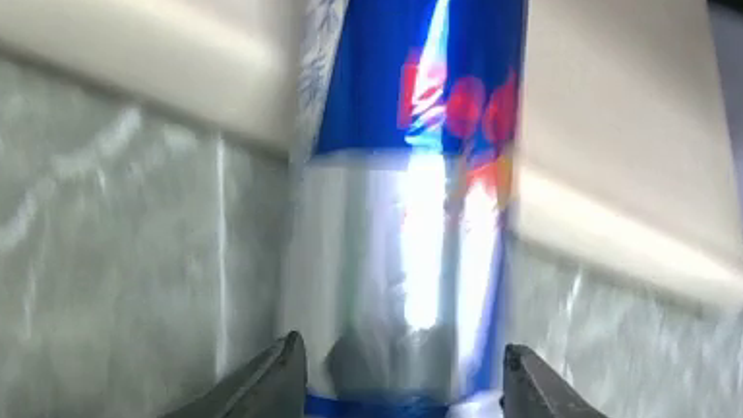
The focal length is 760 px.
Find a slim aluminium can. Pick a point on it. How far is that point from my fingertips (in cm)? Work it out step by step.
Where the fingertips would meet: at (402, 358), depth ≈ 14.9 cm
Slim aluminium can: at (393, 293), depth ≈ 15.7 cm
Ahead = object depth - fingertip depth = 15.7 - 14.9 = 0.8 cm
Right of the fingertips ≈ -0.2 cm
Down from the fingertips ≈ -1.3 cm
Straight-line distance = √(ahead² + right² + down²) = √(0.8² + (-0.2)² + (-1.3)²) = 1.5 cm
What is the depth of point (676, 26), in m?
0.409
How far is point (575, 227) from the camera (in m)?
0.288
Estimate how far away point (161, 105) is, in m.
0.187
